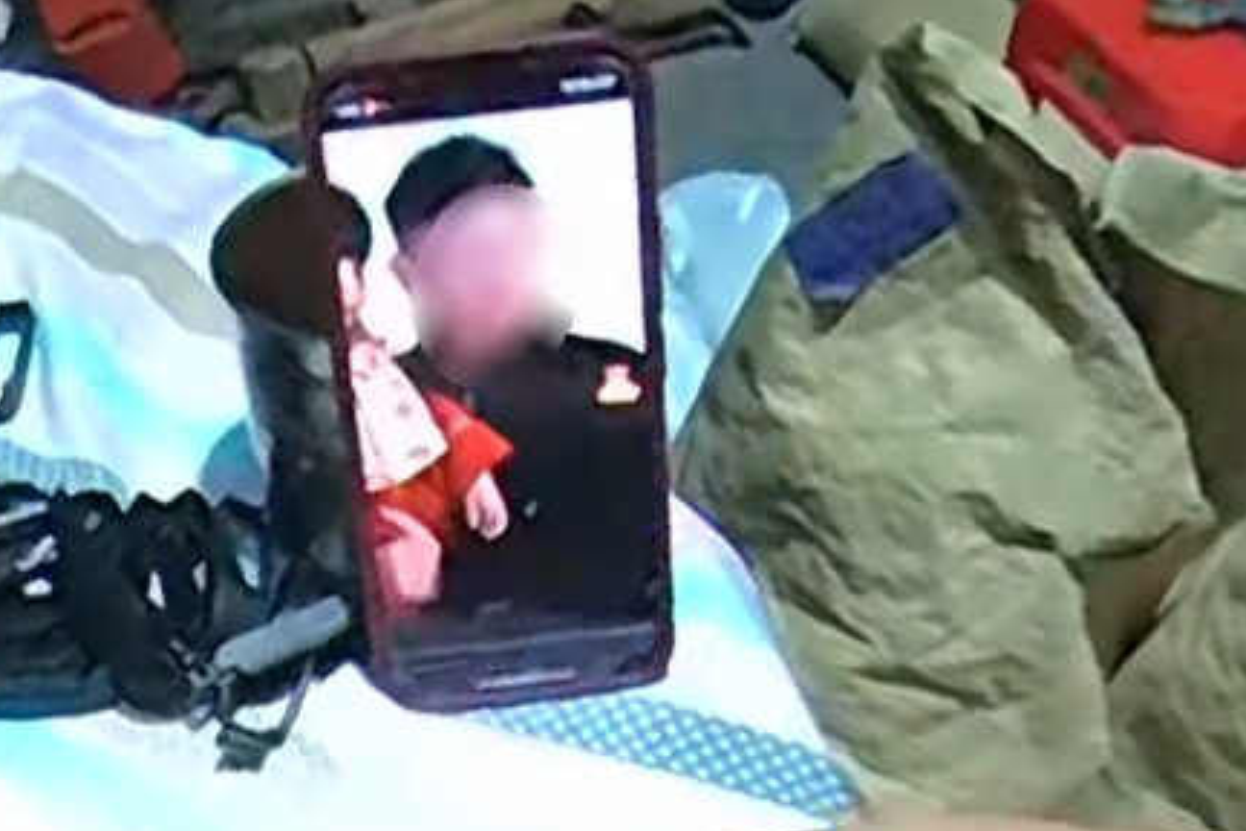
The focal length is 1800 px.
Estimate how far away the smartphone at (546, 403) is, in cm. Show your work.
Edges: (473, 50), (546, 700)
Physical span across the line of sight ≈ 15.1 cm
Span in the image = √((546 − 473)² + (700 − 50)²) = 654 px
Depth = focal length × physical span ÷ span in the image = 1800 × 15.1 ÷ 654 = 41.6 cm
